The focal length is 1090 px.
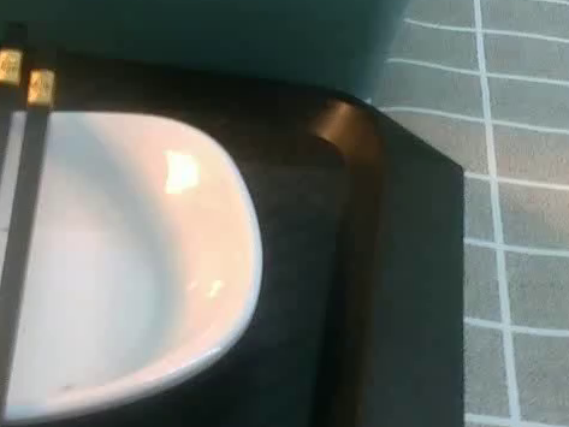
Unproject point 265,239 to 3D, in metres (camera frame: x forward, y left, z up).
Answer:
(0.349, 0.006, -0.008)

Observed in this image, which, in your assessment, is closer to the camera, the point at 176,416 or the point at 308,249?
the point at 176,416

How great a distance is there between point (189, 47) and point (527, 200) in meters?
0.136

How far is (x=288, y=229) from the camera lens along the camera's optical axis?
35.4cm

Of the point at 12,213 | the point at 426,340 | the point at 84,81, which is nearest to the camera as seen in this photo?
the point at 426,340

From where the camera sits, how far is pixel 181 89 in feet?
1.332

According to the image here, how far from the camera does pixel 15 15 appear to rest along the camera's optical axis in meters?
0.408

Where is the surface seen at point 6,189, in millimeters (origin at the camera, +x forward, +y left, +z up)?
(332, 82, 7)

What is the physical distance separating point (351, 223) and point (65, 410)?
0.427ft

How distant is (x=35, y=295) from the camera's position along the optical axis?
12.25 inches

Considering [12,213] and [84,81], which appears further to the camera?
[84,81]

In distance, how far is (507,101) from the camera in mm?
435

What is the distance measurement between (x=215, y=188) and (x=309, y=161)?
0.248 feet

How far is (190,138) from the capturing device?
33.0 centimetres

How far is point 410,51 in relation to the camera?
0.464m

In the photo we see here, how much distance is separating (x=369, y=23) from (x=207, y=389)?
15.6 cm

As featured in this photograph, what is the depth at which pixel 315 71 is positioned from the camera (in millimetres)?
409

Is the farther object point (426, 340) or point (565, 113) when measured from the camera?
point (565, 113)

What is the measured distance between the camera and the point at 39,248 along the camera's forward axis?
1.066 ft

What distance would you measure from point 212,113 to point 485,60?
0.426 ft

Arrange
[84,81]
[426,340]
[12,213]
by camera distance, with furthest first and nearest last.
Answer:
[84,81], [12,213], [426,340]

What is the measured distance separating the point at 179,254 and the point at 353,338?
59 mm

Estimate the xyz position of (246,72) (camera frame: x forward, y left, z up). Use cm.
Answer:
(41.2, 1.4, 5.2)
